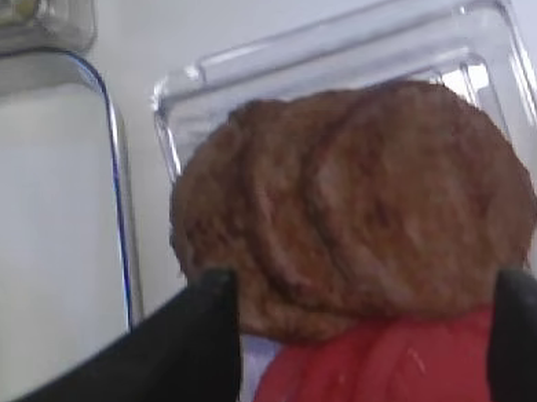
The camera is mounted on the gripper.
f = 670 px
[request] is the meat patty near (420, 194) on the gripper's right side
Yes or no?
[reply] Yes.
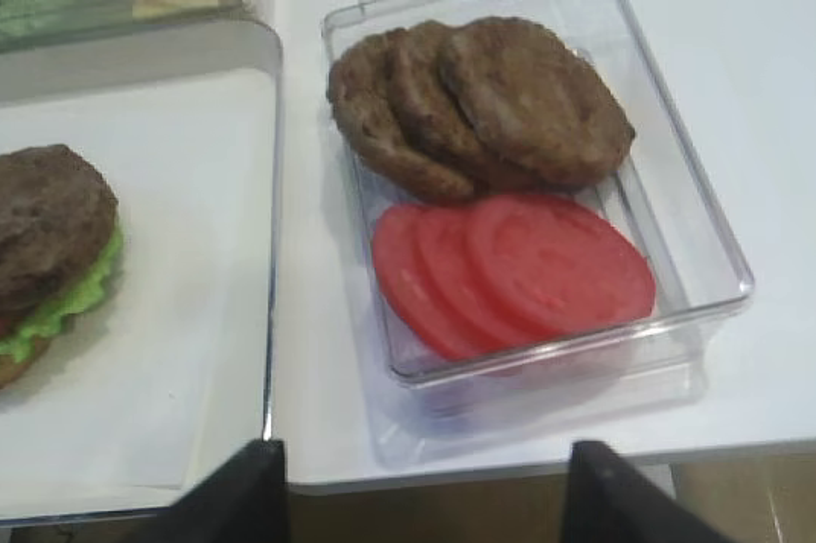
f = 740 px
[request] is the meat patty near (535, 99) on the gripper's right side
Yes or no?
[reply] Yes.
